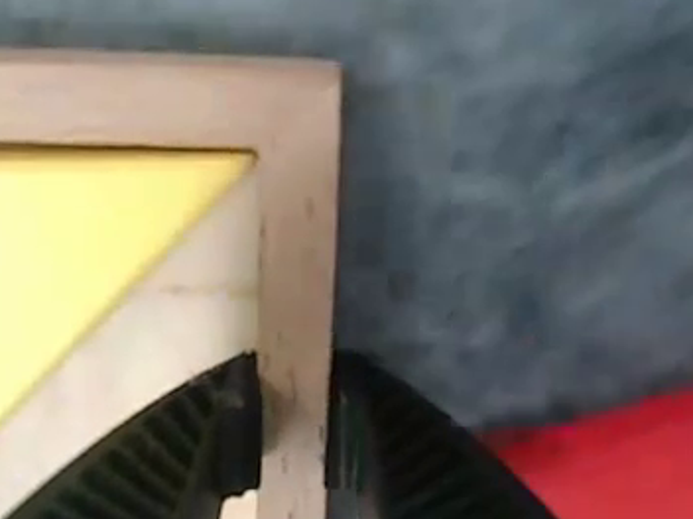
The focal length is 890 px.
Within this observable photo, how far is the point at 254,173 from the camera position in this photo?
0.11m

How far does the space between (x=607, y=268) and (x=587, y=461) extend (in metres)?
0.03

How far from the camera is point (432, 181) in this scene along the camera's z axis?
0.385ft

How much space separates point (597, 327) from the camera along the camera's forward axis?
123mm

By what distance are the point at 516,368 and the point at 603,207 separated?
26mm

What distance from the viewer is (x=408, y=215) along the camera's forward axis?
4.68 inches

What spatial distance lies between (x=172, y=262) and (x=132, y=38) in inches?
1.18

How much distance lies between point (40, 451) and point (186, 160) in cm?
5.2

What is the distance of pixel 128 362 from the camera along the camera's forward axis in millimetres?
126

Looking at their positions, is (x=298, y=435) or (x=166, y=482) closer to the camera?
(x=166, y=482)

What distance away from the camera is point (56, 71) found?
0.333ft

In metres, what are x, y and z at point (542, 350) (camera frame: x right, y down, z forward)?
(0.027, 0.013, 0.125)

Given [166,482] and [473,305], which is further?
[473,305]

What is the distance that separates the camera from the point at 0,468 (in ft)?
0.43

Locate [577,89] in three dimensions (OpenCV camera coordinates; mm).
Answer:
(29, -21, 112)

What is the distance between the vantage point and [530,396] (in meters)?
0.13

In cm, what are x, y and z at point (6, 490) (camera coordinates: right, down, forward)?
(-5.0, 3.4, 13.3)

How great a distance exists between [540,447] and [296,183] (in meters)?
0.05

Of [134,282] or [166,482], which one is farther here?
[134,282]

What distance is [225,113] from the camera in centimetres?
10.4

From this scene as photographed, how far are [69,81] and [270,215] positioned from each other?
2.8 centimetres
